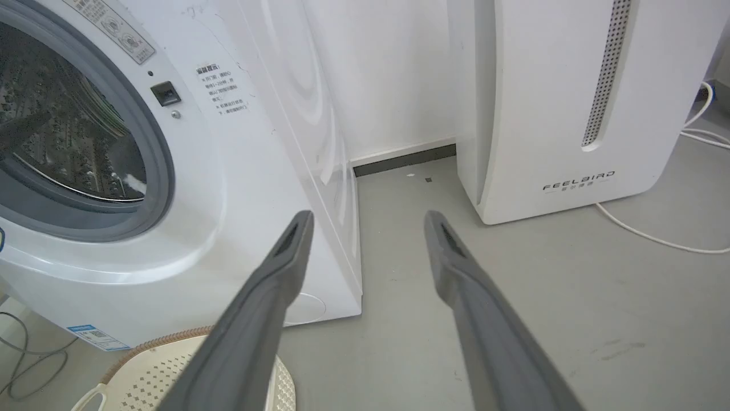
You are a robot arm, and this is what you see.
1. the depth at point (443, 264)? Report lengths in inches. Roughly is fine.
3 in.
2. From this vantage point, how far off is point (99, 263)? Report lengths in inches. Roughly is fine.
18 in.
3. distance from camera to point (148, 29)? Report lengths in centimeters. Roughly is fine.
24 cm.
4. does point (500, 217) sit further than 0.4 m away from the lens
Yes.
